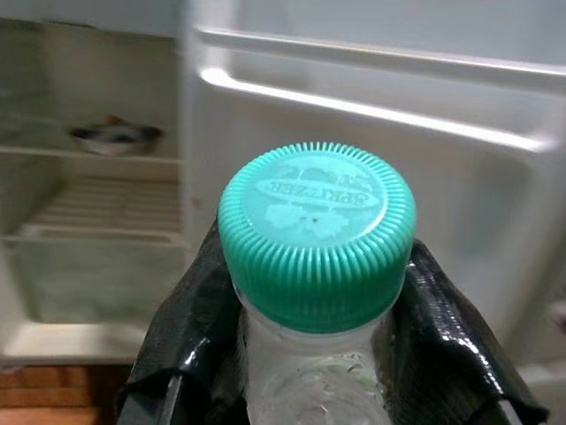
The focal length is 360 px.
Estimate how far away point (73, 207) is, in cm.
77.9
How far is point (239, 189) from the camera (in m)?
0.067
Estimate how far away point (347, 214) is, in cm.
6.1
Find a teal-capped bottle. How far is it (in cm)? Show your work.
Location: (317, 217)
Edge pixels: (233, 283), (401, 283)
Apparent span = 401 − 233 = 168 px
True span ≈ 3.0 cm
Distance from the camera = focal length × true span ÷ apparent span = 360 × 3.0 ÷ 168 = 6.4 cm
